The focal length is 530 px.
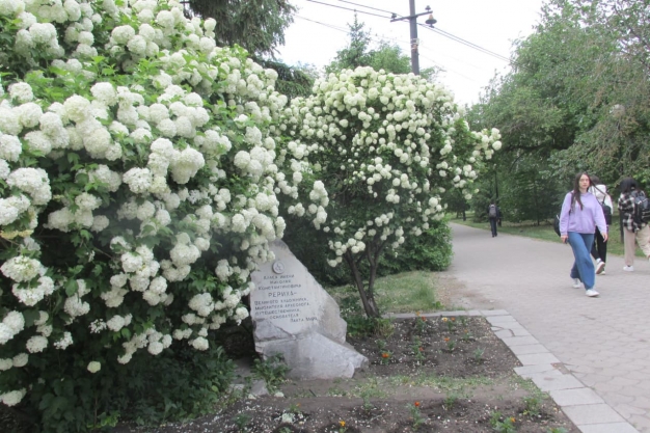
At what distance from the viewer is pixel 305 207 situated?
4.98m

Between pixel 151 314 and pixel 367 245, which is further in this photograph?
pixel 367 245

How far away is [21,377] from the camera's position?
3.00m

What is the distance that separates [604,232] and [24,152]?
25.8 feet

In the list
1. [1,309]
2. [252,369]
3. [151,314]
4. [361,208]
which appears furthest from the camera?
[361,208]

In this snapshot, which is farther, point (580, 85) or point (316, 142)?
point (580, 85)

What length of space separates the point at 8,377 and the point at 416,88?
4.28 meters

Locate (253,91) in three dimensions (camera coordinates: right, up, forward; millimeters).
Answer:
(-602, 1054, 4492)

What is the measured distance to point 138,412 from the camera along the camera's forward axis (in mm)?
3465

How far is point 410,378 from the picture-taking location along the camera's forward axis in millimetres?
4379

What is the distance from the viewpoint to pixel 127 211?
8.50 feet

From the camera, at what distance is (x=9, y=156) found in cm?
216

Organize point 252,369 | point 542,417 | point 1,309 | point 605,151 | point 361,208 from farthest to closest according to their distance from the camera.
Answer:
point 605,151 > point 361,208 > point 252,369 > point 542,417 > point 1,309

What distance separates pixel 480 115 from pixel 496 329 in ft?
62.2

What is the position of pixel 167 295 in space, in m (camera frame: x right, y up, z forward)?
(-0.89, -0.45, 3.01)

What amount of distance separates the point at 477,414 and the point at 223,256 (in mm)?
1964

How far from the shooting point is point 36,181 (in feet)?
7.14

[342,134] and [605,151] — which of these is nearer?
[342,134]

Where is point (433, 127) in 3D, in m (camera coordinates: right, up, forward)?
(1.16, 0.96, 5.70)

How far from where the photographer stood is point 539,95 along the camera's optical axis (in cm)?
2144

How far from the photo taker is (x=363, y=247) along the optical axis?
536cm

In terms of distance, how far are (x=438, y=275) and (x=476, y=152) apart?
19.5 ft

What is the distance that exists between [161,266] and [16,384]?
114 centimetres
